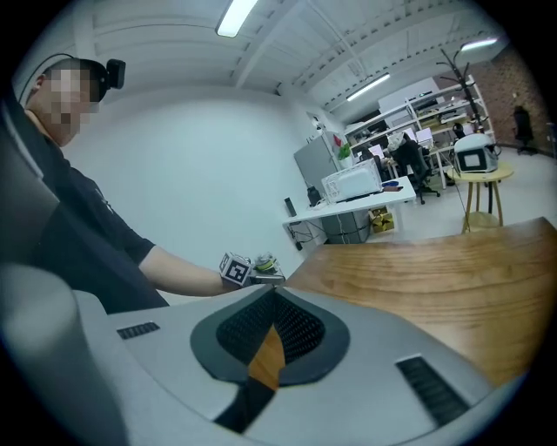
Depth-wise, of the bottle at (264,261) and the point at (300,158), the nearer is the bottle at (264,261).
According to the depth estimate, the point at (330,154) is 135.1 cm from the camera.
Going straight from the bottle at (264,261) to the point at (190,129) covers 137.5 cm.
